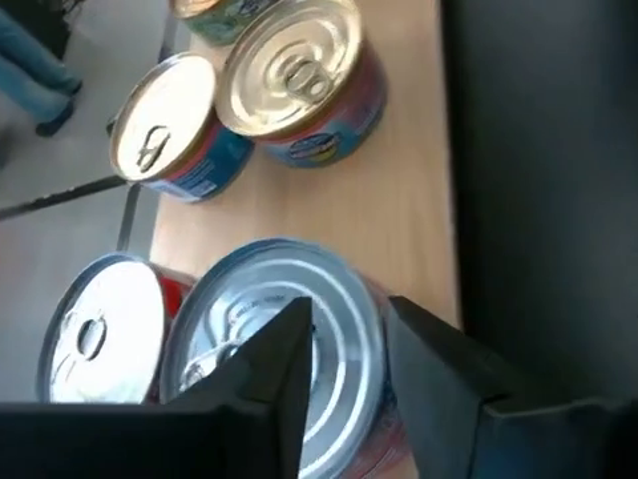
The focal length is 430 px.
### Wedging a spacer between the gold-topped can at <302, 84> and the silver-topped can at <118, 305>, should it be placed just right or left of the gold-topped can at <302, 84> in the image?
Left.

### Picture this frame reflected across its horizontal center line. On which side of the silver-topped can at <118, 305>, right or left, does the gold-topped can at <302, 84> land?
Right.

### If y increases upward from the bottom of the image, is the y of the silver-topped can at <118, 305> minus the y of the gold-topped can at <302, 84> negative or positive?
Negative.

